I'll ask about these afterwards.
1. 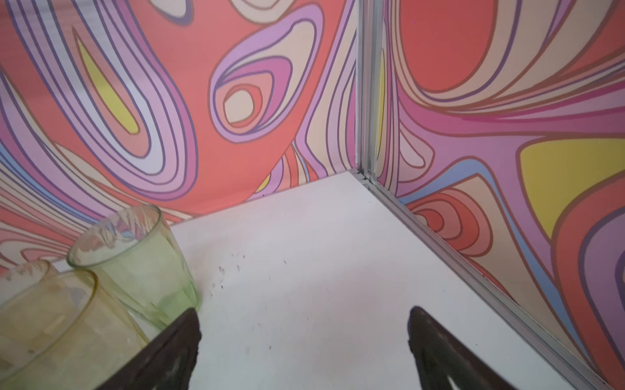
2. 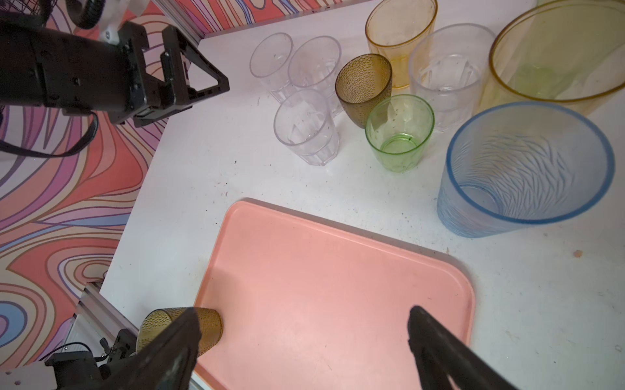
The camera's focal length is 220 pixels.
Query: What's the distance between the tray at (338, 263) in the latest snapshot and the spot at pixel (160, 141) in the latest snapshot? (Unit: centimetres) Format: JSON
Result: {"value_cm": 56.9}
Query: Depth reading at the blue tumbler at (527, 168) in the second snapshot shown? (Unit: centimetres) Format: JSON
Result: {"value_cm": 19.2}
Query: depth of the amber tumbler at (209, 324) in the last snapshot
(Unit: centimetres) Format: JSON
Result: {"value_cm": 33.5}
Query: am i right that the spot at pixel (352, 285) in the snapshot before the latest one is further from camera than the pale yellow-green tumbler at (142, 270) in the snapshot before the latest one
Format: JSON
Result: {"value": true}
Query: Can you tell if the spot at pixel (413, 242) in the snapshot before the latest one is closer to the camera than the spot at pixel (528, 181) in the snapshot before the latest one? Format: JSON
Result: {"value": false}
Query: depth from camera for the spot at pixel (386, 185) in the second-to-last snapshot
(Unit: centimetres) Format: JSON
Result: {"value_cm": 51.0}
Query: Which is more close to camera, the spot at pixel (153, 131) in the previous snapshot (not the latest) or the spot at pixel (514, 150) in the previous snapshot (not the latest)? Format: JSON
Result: {"value": "spot at pixel (514, 150) in the previous snapshot (not the latest)"}
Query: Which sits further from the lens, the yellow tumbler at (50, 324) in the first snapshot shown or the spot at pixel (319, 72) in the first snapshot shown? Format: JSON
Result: {"value": "spot at pixel (319, 72) in the first snapshot shown"}
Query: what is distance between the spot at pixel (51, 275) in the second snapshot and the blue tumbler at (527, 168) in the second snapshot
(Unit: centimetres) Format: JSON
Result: {"value_cm": 86.3}
